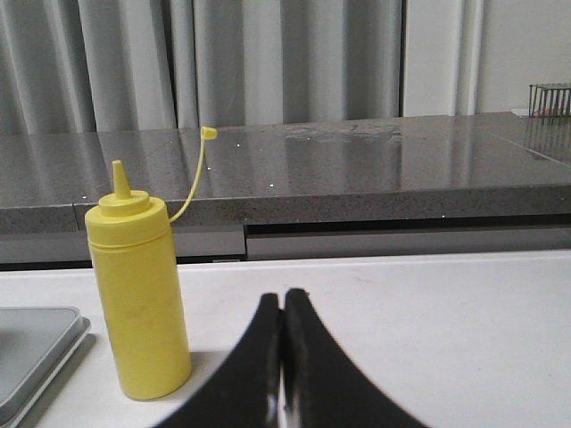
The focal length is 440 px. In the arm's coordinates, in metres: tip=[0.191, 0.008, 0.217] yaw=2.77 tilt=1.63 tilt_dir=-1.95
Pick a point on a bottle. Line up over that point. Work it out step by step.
Bottle: pixel (129, 232)
Going straight down, the gripper lands: below the picture
Gap right in the picture ~ -0.123 m
Gap up in the picture ~ 0.204 m
Picture right, in the arm's axes = (cos(yaw), sin(yaw)) = (cos(2.77), sin(2.77)) = (-0.932, 0.363)
Picture up, in the arm's axes = (-sin(yaw), cos(yaw)) = (-0.363, -0.932)
Move = gap right * picture right + gap up * picture up = -0.123 * (-0.932, 0.363) + 0.204 * (-0.363, -0.932) = (0.041, -0.235) m
Target = tip + move = (0.191, 0.008) + (0.041, -0.235) = (0.232, -0.227) m
Distance to move = sqrt(0.041**2 + (-0.235)**2) = 0.239 m
Lined up already (within 0.02 m)? 0.239 >= 0.02, so no
